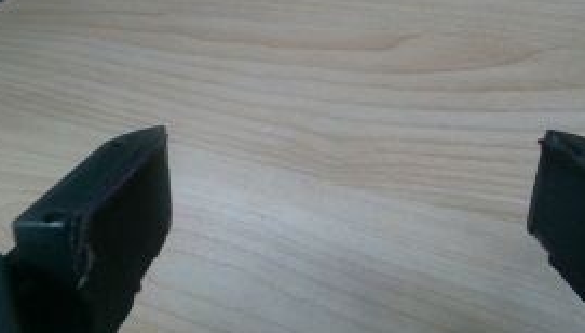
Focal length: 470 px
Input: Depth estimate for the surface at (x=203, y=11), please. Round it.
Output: Around 10 in
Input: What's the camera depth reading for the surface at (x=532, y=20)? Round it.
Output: Around 8 in
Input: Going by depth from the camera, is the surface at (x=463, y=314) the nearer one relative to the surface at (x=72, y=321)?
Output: No
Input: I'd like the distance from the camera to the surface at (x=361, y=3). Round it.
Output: Around 9 in
